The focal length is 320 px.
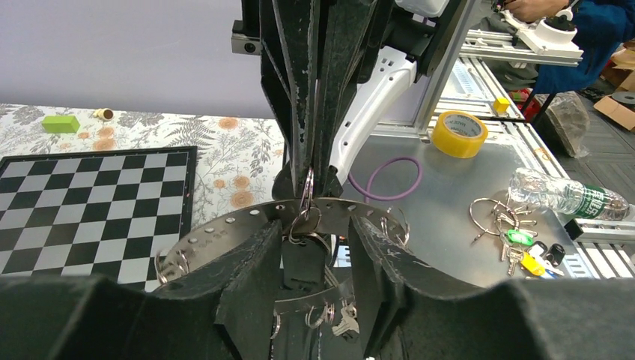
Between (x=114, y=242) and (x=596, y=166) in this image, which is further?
(x=596, y=166)

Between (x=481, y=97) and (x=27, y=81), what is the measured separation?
106.2cm

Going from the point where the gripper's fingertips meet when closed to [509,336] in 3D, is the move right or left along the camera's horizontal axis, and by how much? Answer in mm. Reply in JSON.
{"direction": "right", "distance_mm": 21}

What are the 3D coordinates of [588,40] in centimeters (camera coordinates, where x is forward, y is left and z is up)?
(116.9, -99.0, 52.2)

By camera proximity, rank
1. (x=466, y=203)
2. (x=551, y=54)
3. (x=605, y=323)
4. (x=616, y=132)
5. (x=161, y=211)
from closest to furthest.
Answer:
(x=605, y=323) → (x=161, y=211) → (x=466, y=203) → (x=551, y=54) → (x=616, y=132)

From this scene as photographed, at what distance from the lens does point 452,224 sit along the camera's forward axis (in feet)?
1.839

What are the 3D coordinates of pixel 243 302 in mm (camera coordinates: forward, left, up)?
(77, 18, -28)

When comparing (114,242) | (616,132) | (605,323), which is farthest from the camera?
(616,132)

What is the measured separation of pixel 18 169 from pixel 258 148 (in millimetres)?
399

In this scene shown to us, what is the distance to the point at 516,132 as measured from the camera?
0.766m

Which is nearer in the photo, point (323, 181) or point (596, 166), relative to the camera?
point (323, 181)

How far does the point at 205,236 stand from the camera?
5.79 inches

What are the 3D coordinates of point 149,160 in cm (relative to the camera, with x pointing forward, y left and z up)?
(57.1, 30.2, 4.0)

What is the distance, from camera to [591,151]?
2.185 meters

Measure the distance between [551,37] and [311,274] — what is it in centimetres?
127.8

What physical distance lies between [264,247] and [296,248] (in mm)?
53

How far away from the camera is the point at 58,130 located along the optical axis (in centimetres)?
62.4

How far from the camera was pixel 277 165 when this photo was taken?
0.620 m

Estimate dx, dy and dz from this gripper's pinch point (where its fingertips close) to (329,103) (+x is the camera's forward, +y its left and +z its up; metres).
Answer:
(-0.024, -0.006, 0.050)

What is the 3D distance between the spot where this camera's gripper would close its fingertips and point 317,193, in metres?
0.020

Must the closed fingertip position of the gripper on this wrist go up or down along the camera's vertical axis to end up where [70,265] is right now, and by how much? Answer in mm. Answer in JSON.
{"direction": "down", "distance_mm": 92}

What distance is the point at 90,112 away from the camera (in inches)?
26.49

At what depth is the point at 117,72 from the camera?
0.650 m

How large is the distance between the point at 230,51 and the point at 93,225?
0.391 meters

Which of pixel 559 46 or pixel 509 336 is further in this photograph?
pixel 559 46

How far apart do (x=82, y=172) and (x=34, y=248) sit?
5.81 inches

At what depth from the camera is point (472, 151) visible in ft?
2.217
